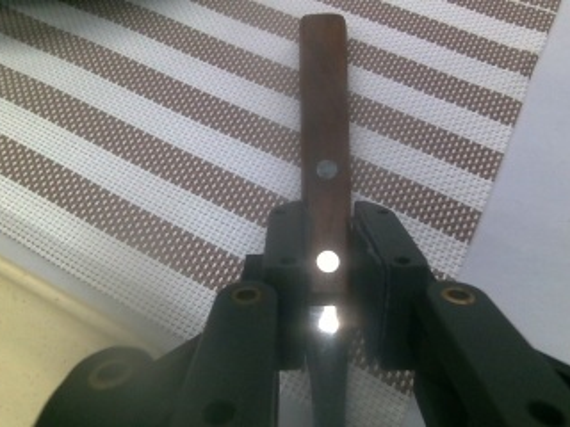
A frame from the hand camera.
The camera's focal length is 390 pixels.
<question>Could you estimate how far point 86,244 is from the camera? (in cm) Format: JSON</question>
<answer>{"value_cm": 11.2}</answer>
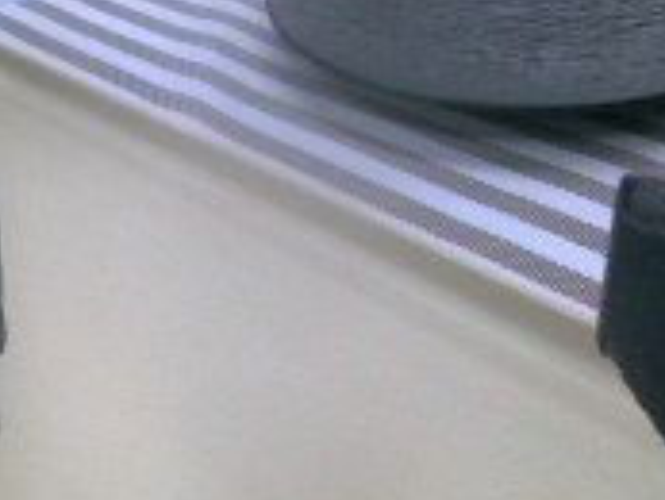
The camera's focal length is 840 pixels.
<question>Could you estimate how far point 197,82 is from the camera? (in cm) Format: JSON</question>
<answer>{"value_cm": 34.4}</answer>
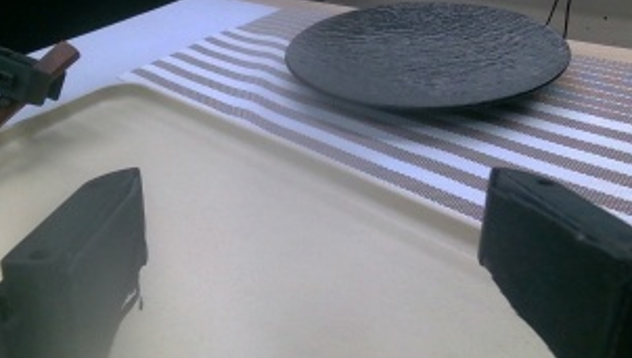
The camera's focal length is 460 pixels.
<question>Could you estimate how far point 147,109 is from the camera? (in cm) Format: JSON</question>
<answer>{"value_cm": 34.4}</answer>
